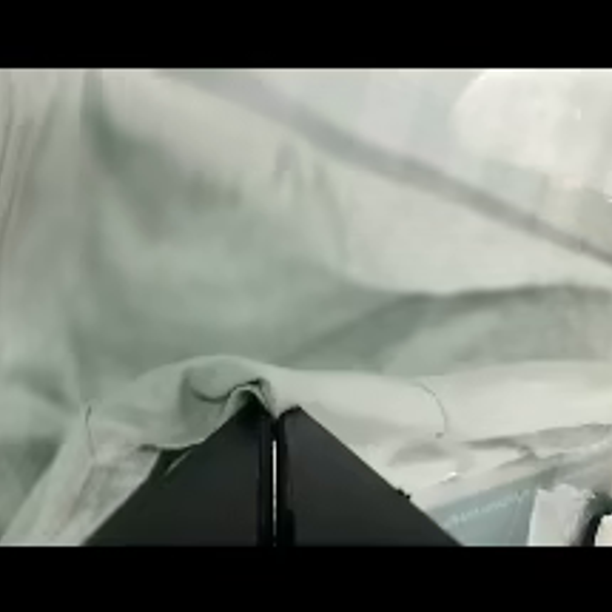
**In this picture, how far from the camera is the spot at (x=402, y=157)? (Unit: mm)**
approximately 326 mm

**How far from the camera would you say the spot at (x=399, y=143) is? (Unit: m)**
approximately 0.321 m

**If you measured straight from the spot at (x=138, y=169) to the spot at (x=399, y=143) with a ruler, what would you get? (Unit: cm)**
approximately 14.0 cm

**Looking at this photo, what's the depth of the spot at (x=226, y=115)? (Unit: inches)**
approximately 9.7 in

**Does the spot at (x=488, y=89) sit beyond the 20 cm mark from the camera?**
yep

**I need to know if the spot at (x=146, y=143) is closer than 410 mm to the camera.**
yep

